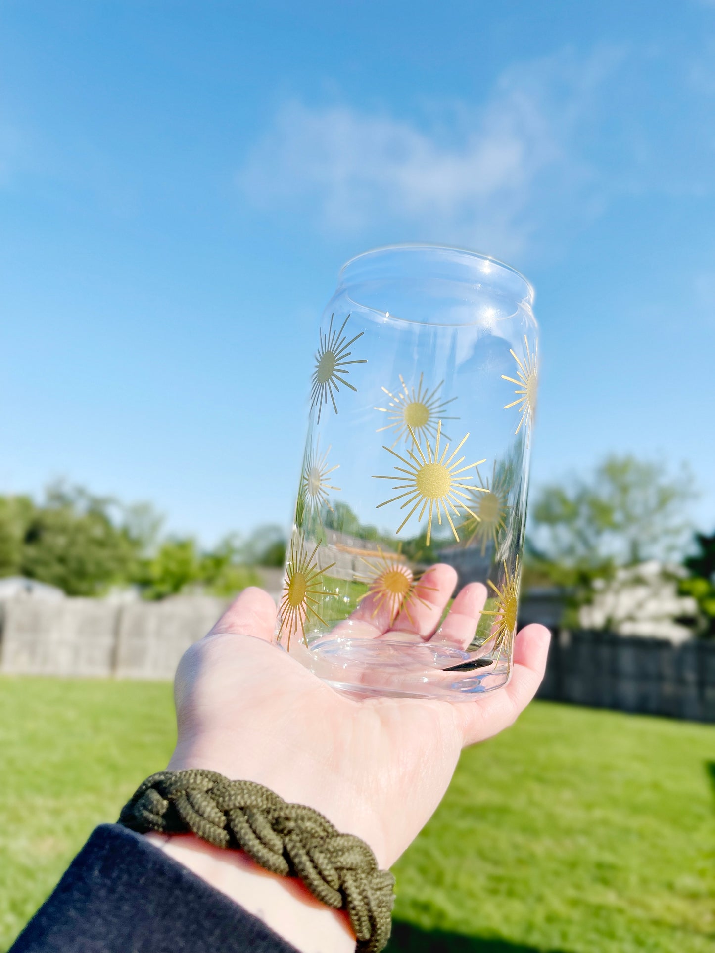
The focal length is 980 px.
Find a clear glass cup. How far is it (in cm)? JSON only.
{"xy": [415, 474], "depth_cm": 29.2}
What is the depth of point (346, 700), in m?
0.29
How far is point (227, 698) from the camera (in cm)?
27.8
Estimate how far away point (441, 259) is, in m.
0.30
